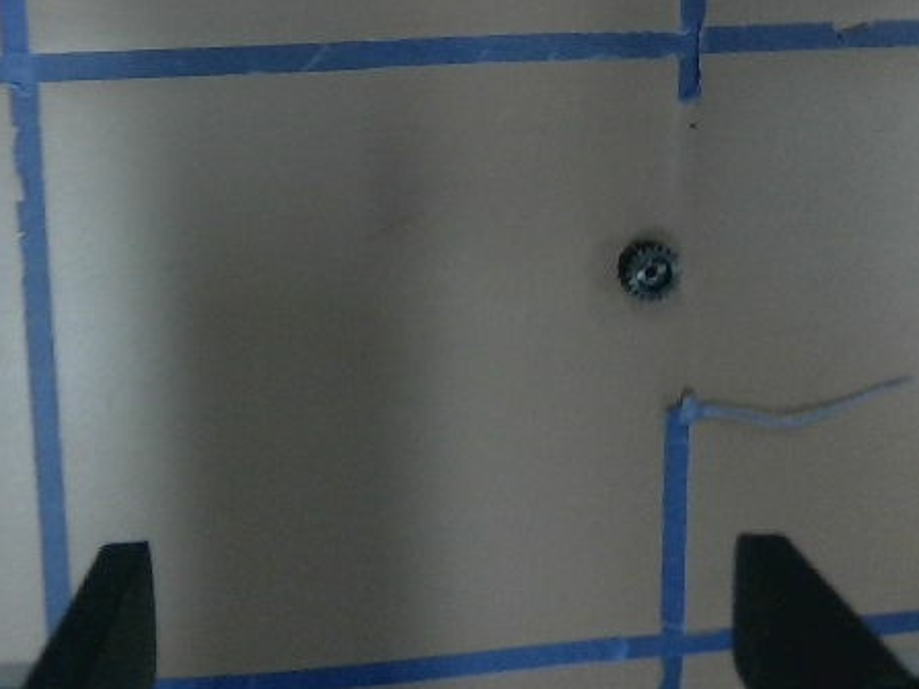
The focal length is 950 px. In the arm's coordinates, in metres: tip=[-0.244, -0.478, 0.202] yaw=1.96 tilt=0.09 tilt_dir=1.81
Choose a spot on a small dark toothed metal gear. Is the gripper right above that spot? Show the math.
Small dark toothed metal gear: pixel (648, 264)
Going straight down, the gripper lands at: (352, 301)
Gap right in the image ≈ 0.112 m
Gap up in the image ≈ 0.011 m
Image right, in the arm's axes = (cos(yaw), sin(yaw)) = (cos(1.96), sin(1.96)) = (-0.379, 0.925)
Image up, in the arm's axes = (-sin(yaw), cos(yaw)) = (-0.925, -0.379)
Move = gap right * image right + gap up * image up = 0.112 * (-0.379, 0.925) + 0.011 * (-0.925, -0.379) = (-0.053, 0.099) m
New position = tip + move = (-0.244, -0.478) + (-0.053, 0.099) = (-0.297, -0.379) m
Distance to move = sqrt((-0.053)^2 + 0.099^2) = 0.112 m
Lined up (within 0.02 m)? 0.112 >= 0.02, so no
